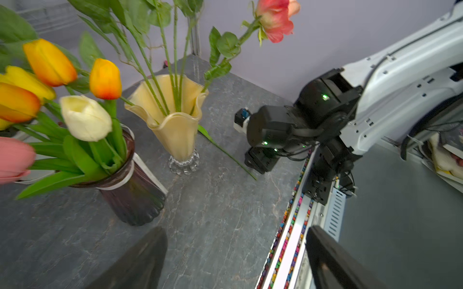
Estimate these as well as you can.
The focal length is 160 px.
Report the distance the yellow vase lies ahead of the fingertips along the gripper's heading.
21.6 centimeters.

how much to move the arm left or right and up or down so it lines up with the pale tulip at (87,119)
12.9 centimeters to the left; 4.0 centimeters up.

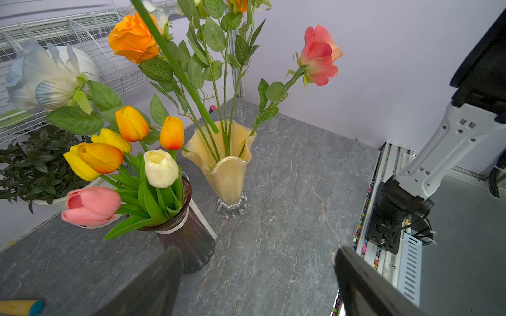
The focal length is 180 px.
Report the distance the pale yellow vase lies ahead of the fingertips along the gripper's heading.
23.0 centimeters.

